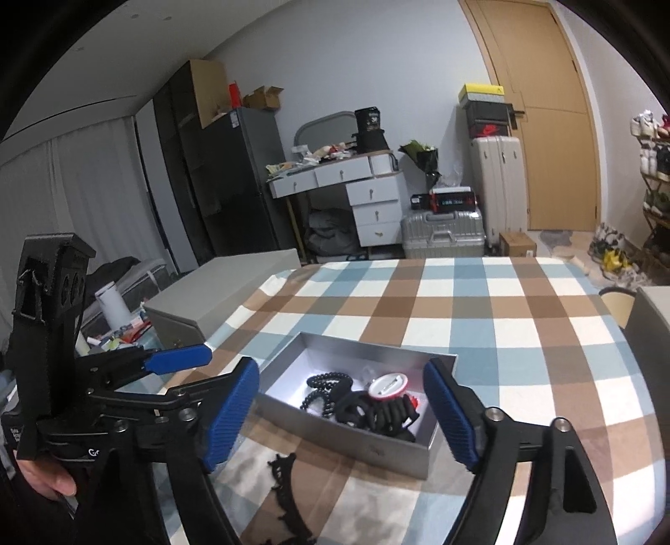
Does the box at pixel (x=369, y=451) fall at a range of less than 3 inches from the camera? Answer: no
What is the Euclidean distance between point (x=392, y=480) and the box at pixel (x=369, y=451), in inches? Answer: about 1.6 inches
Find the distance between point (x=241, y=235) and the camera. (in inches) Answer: about 84.2 inches
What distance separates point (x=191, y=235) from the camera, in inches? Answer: about 97.3 inches
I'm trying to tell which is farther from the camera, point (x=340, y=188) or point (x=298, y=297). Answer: point (x=340, y=188)
